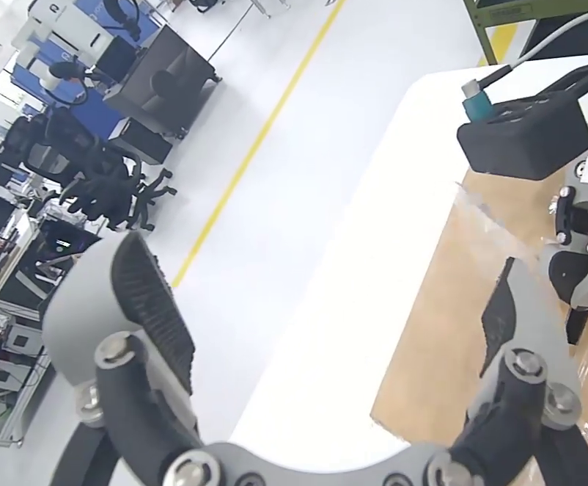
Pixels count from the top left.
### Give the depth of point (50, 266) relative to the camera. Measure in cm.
307.2

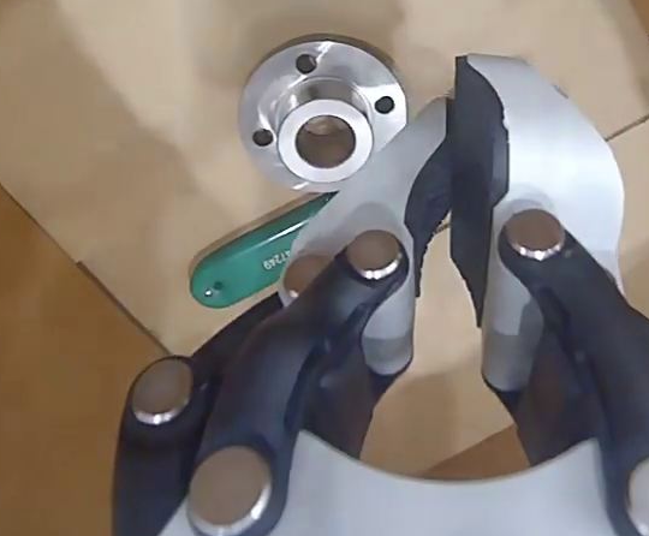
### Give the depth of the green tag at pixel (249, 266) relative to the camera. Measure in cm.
22.8

